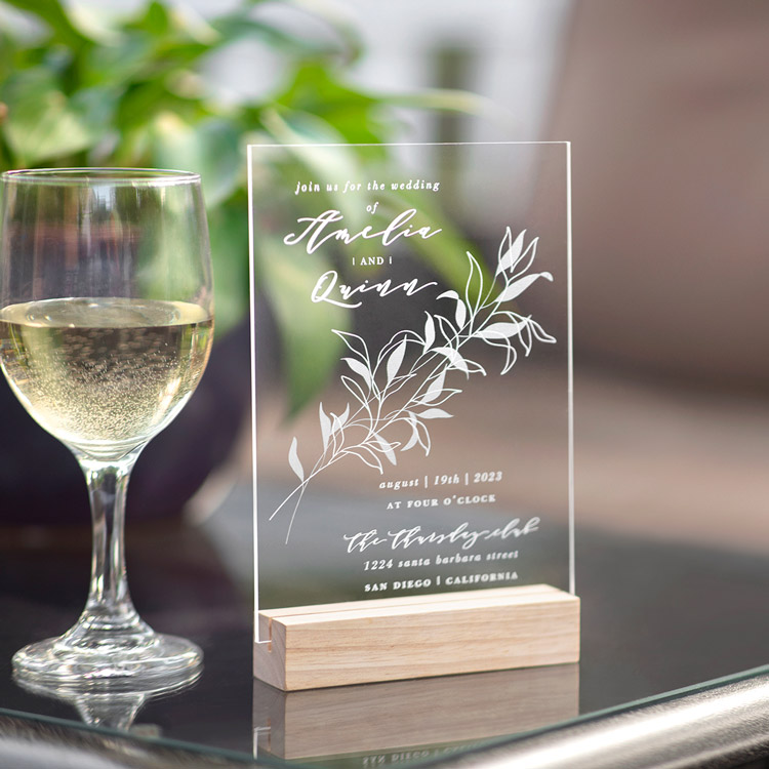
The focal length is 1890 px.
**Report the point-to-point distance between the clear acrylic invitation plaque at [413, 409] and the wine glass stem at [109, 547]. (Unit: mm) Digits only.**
123

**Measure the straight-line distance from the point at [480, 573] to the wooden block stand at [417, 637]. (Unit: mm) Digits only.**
51

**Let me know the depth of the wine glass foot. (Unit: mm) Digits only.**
670

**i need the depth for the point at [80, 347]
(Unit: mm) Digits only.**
646

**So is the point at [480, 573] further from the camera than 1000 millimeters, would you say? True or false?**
false

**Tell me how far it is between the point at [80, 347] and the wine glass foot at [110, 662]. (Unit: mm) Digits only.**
114

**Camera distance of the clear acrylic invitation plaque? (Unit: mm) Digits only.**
706

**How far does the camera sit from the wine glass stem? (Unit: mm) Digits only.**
690

